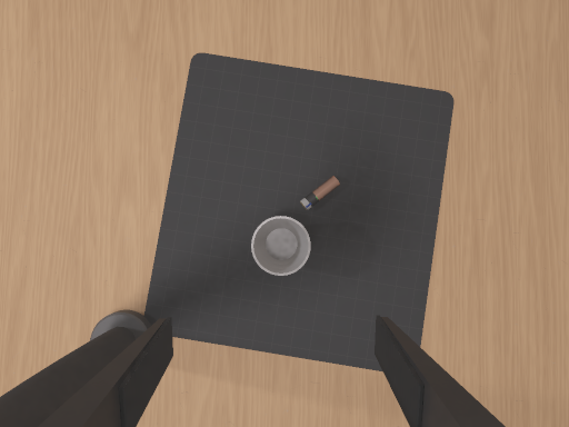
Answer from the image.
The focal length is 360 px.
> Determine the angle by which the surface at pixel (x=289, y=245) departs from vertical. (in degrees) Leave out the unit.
89
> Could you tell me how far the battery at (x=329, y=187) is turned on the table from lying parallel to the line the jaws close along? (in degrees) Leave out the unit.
38
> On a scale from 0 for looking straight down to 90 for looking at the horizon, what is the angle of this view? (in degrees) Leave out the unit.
3
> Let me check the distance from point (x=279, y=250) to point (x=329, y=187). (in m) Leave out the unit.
0.124
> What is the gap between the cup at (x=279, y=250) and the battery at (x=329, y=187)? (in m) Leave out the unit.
0.036
